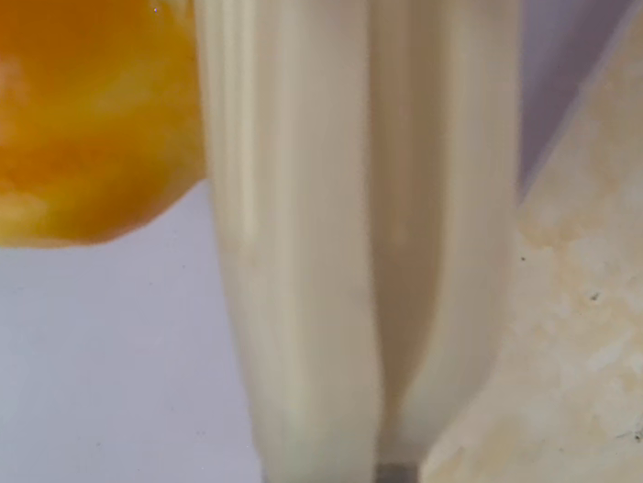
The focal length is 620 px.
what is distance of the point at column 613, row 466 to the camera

21.5 cm

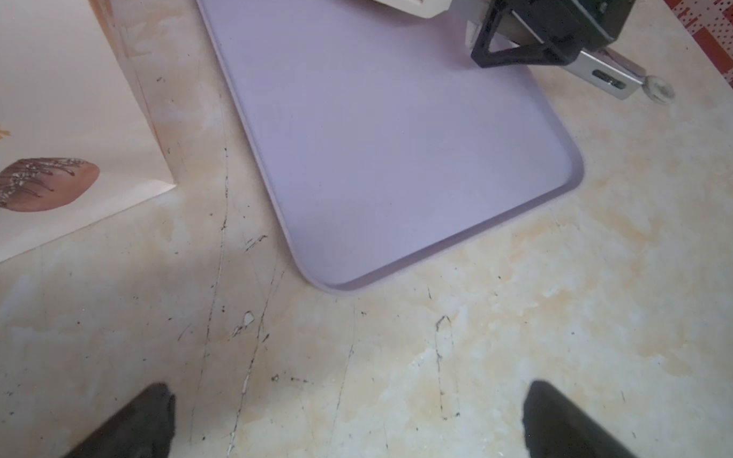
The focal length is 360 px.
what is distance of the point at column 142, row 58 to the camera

24.7 cm

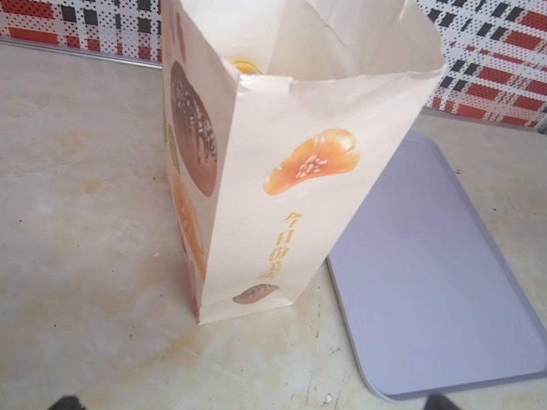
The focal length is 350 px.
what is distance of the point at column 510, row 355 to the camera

41.9 cm

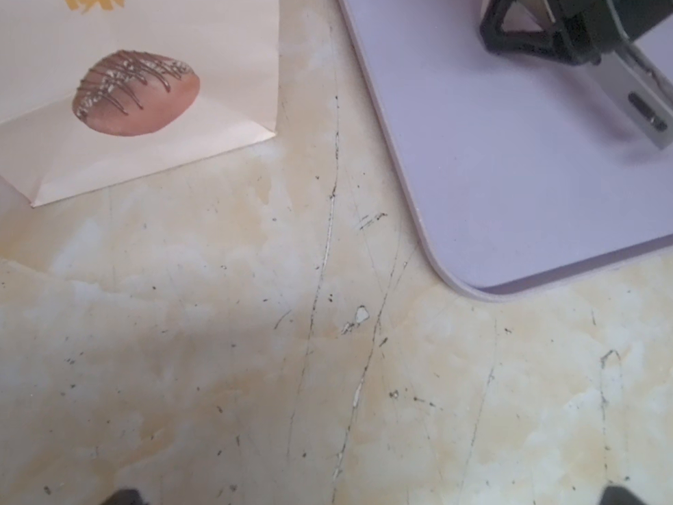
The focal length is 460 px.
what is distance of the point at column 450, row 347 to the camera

20.9 cm

